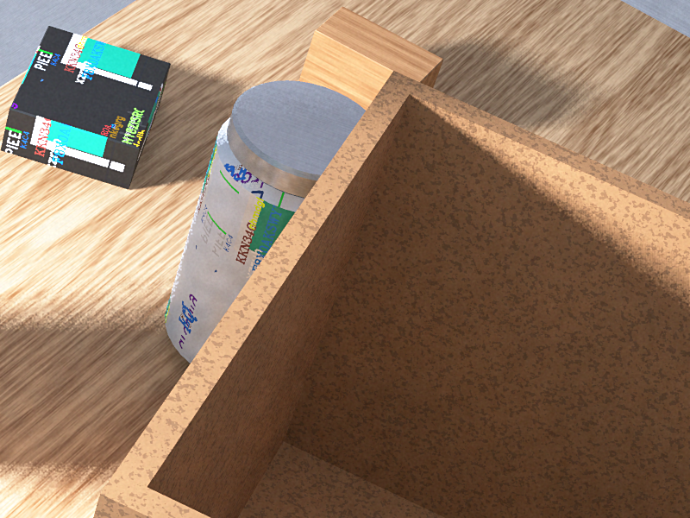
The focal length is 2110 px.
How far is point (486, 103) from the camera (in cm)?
132.5
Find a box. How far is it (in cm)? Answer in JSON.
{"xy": [85, 107], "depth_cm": 115.8}
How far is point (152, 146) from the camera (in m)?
1.198
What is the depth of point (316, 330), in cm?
96.6
